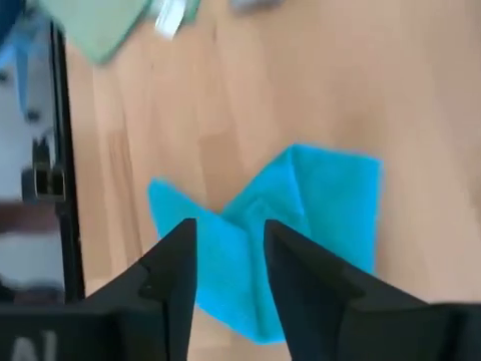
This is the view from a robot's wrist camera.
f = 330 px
> Move the end effector until it points at the small white tag — how far in each direction, sideways and vertical, in m?
left: 0.050, then up: 0.102
> sideways offset the teal towel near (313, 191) vs gripper
(Unit: m)
right: 0.094
> What forward advance puts the fingertips level with the teal towel, in m? Leave out the unit.
0.199
> Quick one: depth of the small white tag, in m? Leave out the unit.
0.410
